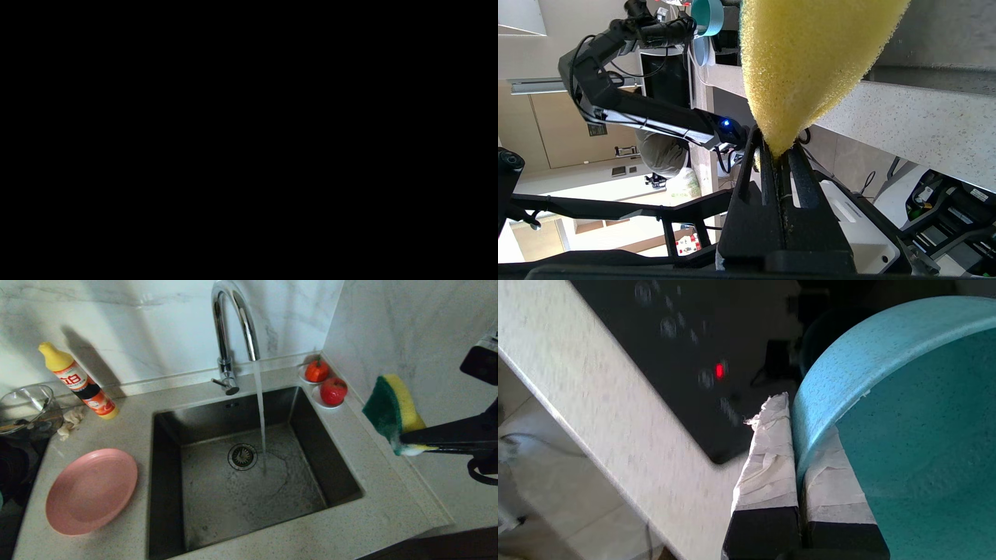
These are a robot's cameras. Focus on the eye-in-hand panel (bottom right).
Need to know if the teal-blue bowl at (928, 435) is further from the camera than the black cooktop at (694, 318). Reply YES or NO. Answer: NO
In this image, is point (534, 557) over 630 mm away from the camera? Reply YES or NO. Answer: YES
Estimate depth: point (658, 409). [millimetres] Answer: approx. 272 mm
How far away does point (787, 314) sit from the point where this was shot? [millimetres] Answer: approx. 227 mm
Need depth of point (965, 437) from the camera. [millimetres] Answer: approx. 165 mm
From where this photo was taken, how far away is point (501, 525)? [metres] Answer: approx. 1.49 m
